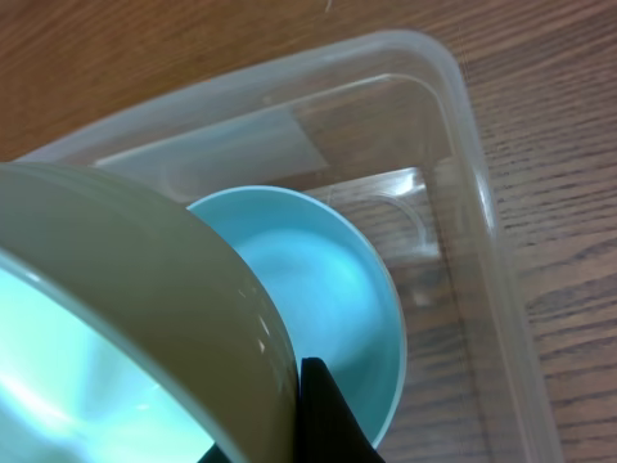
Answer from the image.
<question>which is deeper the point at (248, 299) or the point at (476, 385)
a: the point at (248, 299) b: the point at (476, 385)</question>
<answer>b</answer>
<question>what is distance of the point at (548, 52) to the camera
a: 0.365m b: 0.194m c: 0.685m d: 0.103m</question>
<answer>b</answer>
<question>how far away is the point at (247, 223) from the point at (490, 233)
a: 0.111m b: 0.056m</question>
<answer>a</answer>
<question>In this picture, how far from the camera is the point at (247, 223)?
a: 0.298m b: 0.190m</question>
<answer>b</answer>
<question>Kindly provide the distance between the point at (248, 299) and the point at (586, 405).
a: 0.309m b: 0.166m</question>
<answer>b</answer>
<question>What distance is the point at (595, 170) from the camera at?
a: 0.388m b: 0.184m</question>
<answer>b</answer>
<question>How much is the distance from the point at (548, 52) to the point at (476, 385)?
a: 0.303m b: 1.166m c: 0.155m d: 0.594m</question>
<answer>c</answer>
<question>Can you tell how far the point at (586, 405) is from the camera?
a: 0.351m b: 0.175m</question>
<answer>b</answer>
